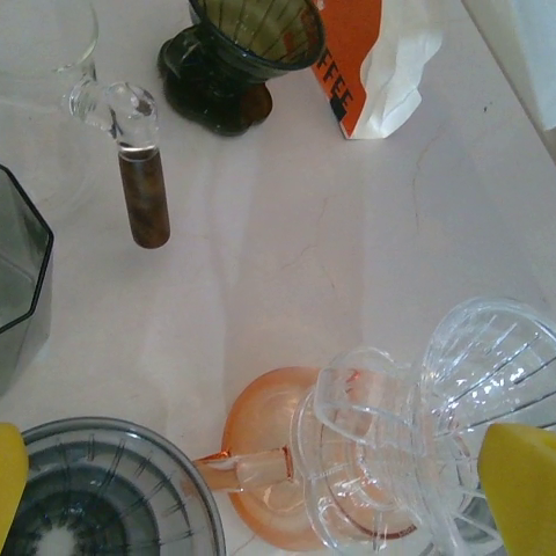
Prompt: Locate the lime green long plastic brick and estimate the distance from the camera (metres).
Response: not in view

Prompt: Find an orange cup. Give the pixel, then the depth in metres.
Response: (269, 428), 0.28 meters

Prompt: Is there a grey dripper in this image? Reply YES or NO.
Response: YES

